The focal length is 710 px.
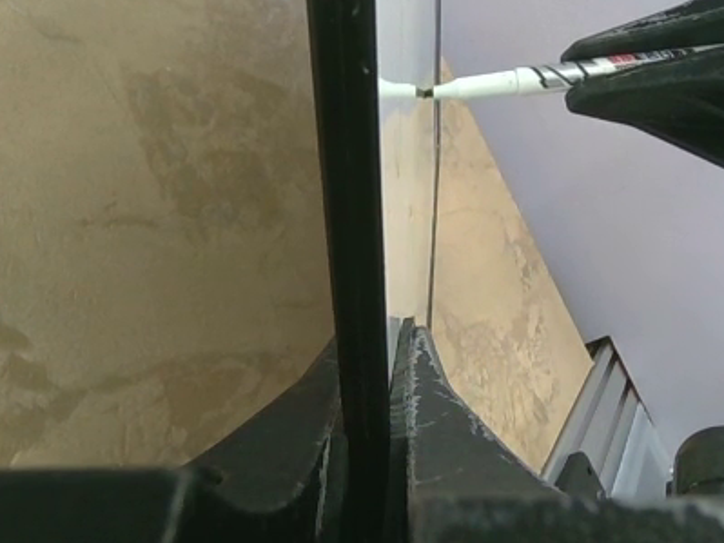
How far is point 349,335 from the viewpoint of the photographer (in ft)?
0.275

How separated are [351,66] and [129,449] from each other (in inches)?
8.06

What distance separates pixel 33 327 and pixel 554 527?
223mm

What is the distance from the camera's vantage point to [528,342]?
0.532m

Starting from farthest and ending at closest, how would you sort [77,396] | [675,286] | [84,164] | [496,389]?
1. [675,286]
2. [496,389]
3. [84,164]
4. [77,396]

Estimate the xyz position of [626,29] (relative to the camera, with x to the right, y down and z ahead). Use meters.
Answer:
(0.090, -0.082, 0.229)

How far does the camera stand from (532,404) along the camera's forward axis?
49.5 centimetres

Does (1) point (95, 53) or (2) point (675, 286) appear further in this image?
(2) point (675, 286)

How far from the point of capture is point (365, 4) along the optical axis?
6.5cm

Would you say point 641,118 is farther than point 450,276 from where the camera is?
No

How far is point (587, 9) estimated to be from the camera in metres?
0.597

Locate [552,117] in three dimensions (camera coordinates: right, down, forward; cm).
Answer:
(17.6, -14.2, 63.4)

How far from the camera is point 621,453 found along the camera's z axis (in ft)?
1.884

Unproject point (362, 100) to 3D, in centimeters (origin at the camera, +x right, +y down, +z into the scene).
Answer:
(0.0, -1.7, 6.9)

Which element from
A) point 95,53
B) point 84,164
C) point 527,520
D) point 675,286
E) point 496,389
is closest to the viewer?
point 527,520

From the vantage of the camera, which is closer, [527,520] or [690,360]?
[527,520]

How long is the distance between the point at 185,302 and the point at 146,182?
52 mm

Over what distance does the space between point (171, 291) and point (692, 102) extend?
0.203 meters

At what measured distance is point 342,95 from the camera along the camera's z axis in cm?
6.9

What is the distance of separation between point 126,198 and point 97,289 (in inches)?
1.69

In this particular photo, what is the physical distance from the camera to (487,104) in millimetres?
660

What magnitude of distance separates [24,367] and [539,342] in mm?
408

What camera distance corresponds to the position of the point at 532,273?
59.5 cm
